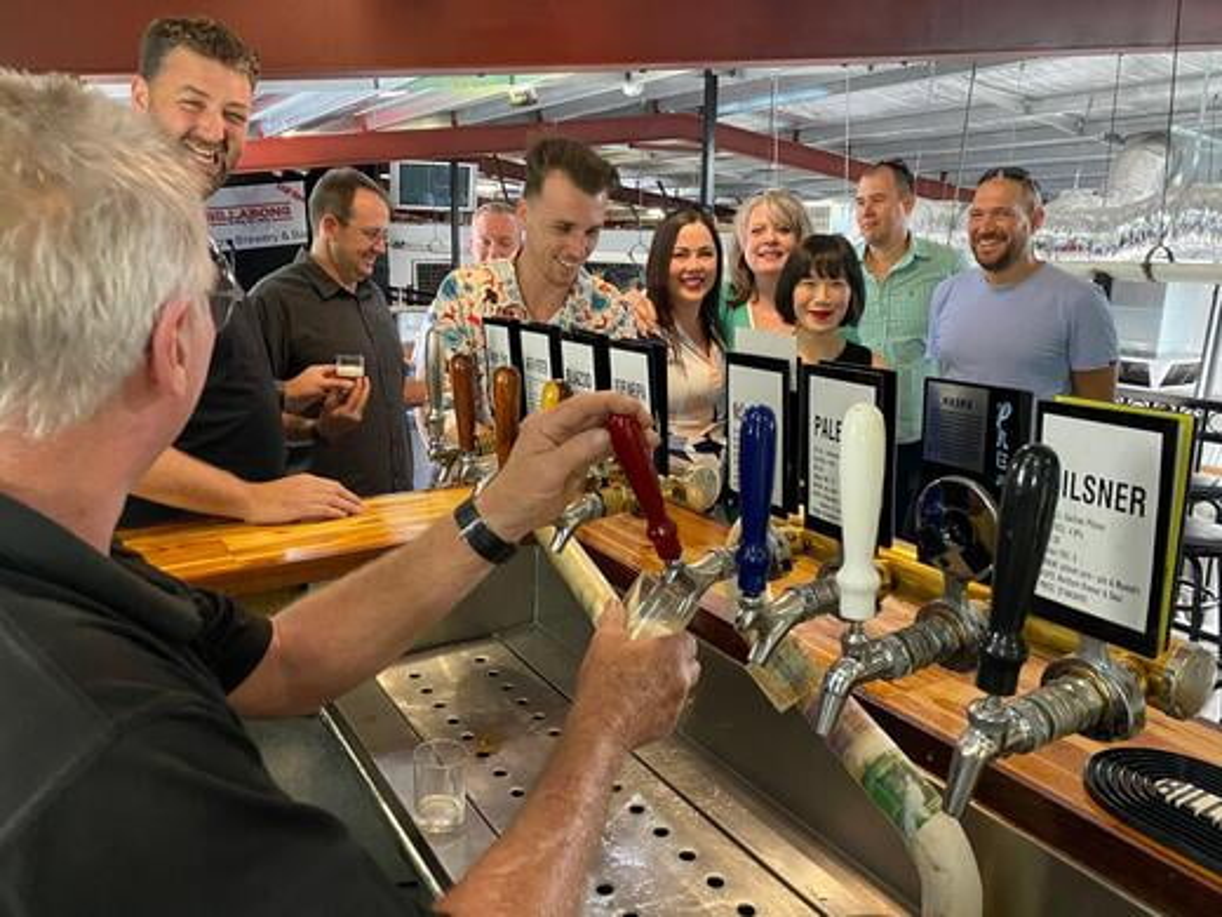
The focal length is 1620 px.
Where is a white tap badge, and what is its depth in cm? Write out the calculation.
Location: (1115, 520)
Opposite edges: (1112, 643), (1117, 407)
Size in the image = √((1117 − 1112)² + (643 − 407)²) = 236 px
True size ≈ 18.9 cm
Depth = focal length × true size ÷ size in the image = 1620 × 18.9 ÷ 236 = 129.7 cm
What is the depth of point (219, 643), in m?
1.496
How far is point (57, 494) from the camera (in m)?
1.234
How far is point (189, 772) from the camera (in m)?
1.157
